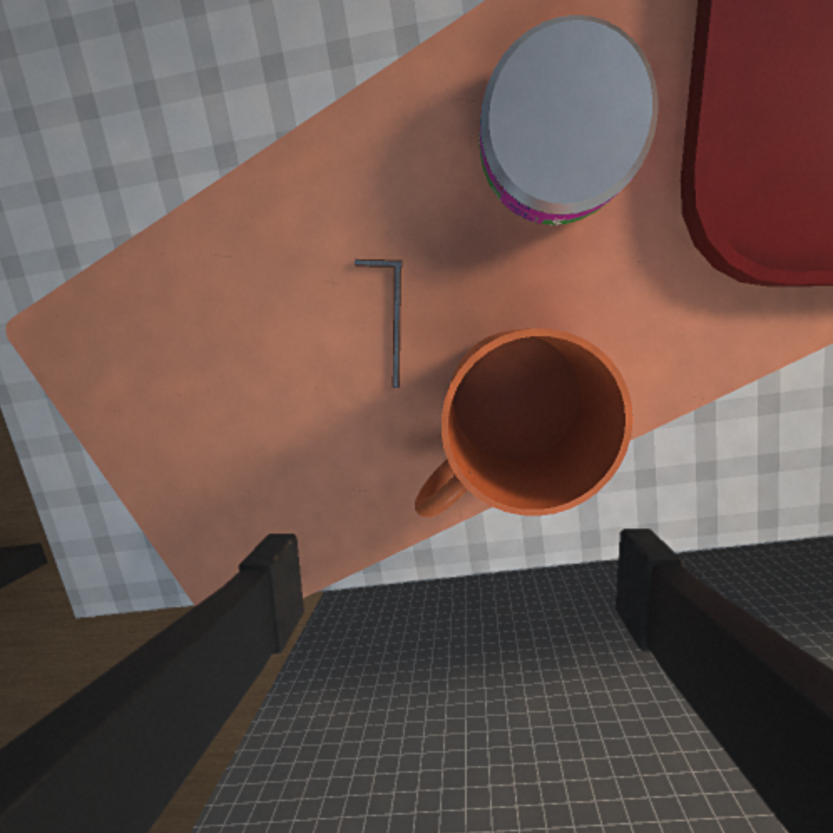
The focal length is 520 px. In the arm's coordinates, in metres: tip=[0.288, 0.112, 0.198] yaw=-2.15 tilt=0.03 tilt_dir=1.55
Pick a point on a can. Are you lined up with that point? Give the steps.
Can: at (567, 119)
Where the gripper would land: (463, 422)
Offset right in the image: about 0.053 m
Offset up in the image: about 0.152 m
Image right, in the arm's axes = (cos(yaw), sin(yaw)) = (cos(-2.15), sin(-2.15)) = (-0.547, -0.837)
Image up, in the arm's axes = (-sin(yaw), cos(yaw)) = (0.837, -0.547)
Move = offset right * image right + offset up * image up = 0.053 * (-0.547, -0.837) + 0.152 * (0.837, -0.547) = (0.098, -0.128) m
New position = tip + move = (0.288, 0.112) + (0.098, -0.128) = (0.386, -0.016) m
Distance to move = sqrt(0.098^2 + (-0.128)^2) = 0.161 m
Lined up (within 0.02 m)? 0.161 >= 0.02, so no
